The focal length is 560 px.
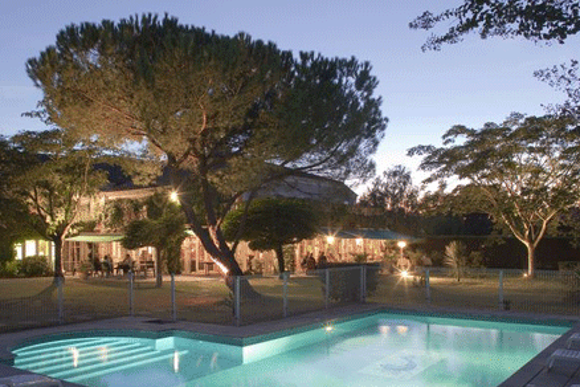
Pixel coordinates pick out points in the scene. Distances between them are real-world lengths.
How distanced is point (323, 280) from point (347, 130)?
3.94 metres

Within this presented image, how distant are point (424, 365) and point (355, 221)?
16.7 meters

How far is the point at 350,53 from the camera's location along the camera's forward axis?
14.9 meters

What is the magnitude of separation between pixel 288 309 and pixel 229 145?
4496mm

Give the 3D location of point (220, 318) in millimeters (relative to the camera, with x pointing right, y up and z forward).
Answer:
(-1557, -2805, 12363)

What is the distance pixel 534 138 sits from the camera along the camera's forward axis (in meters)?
20.8

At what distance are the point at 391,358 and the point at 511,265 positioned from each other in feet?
61.0

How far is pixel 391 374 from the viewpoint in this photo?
940 cm

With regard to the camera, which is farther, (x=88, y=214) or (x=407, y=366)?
(x=88, y=214)

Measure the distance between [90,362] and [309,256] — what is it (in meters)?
16.4

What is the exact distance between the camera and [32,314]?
11957 mm

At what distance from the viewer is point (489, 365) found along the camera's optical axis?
9.93 m

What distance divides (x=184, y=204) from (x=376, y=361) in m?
7.07

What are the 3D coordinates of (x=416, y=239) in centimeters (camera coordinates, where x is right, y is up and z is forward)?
(611, -222, 2700)

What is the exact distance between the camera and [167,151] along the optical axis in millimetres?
13830

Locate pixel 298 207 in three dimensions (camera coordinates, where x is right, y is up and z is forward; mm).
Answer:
(308, -506, 20053)

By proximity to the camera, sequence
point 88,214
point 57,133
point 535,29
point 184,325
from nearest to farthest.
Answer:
point 535,29, point 184,325, point 57,133, point 88,214

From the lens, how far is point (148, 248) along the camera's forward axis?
2900 centimetres

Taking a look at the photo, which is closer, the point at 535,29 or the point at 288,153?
the point at 535,29

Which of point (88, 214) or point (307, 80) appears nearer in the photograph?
point (307, 80)

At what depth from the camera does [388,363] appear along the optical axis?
10161 millimetres

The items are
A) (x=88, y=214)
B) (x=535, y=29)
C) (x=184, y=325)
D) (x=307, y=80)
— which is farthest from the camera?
(x=88, y=214)

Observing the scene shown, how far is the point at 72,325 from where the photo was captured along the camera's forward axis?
1171 centimetres
